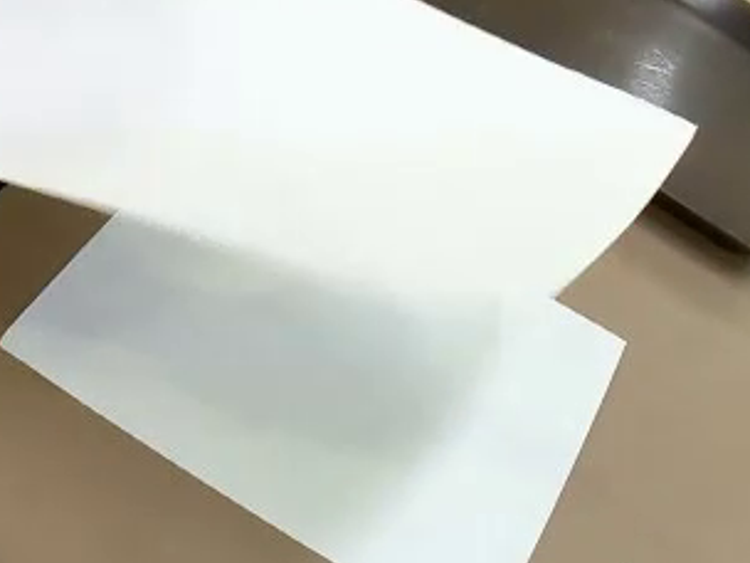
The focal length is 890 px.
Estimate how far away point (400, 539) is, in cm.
44.0
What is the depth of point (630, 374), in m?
0.511
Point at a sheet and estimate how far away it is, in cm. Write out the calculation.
Position in the image: (403, 435)
Edge pixels: (102, 233), (556, 498)
Apparent size = √((556 - 102)² + (498 - 233)²) = 526 px
Physical size ≈ 29.3 cm
Distance = focal length · physical size / apparent size = 890 · 29.3 / 526 = 49.6 cm
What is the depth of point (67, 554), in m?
0.408
